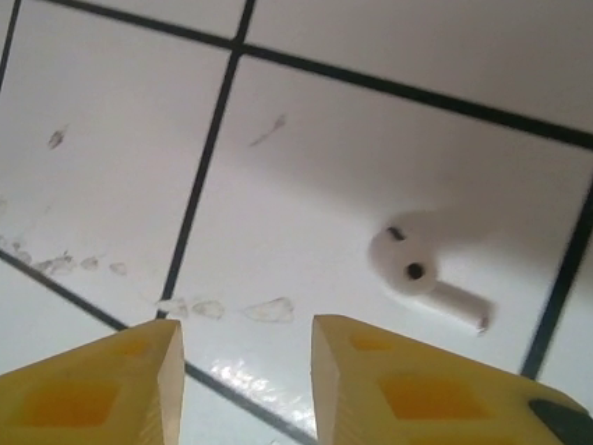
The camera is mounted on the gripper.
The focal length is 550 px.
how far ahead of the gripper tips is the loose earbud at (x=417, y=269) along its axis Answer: about 4.4 cm
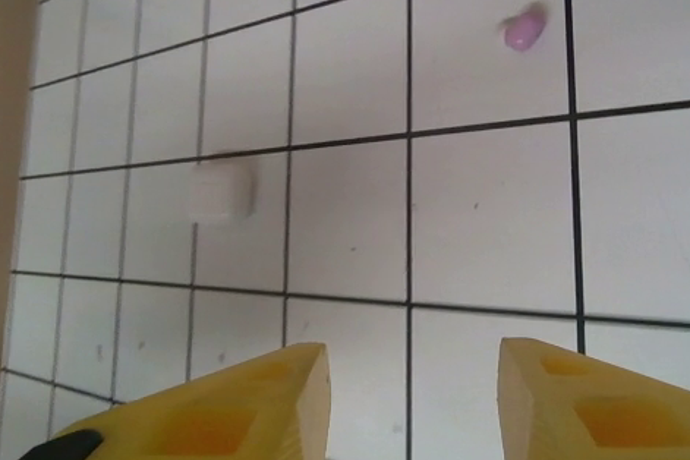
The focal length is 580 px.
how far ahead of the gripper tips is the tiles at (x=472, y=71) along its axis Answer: about 25.1 cm
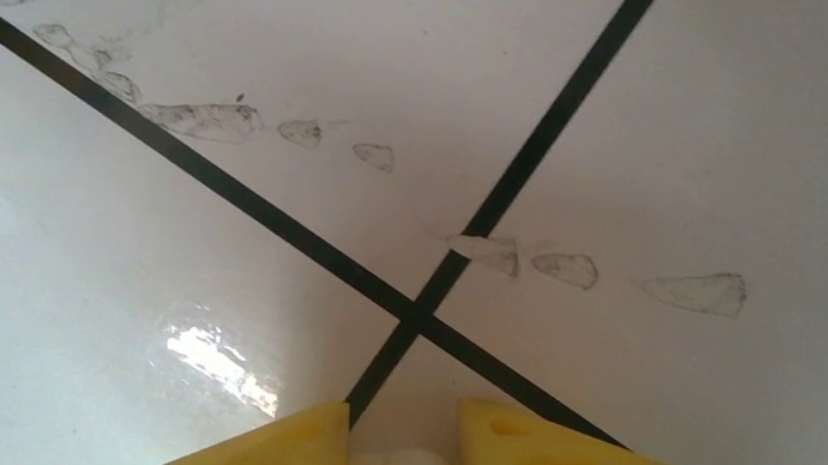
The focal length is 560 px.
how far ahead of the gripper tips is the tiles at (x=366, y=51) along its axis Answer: about 2.5 cm
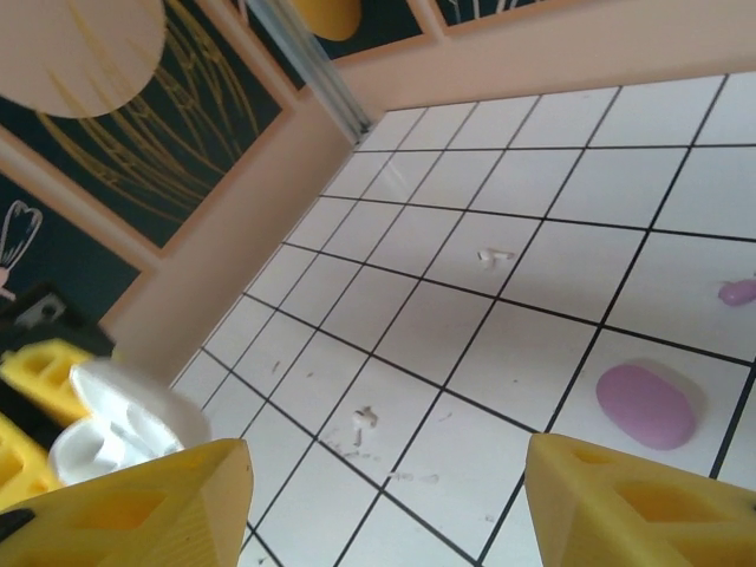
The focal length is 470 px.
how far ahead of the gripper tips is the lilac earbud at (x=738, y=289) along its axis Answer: about 21.9 cm
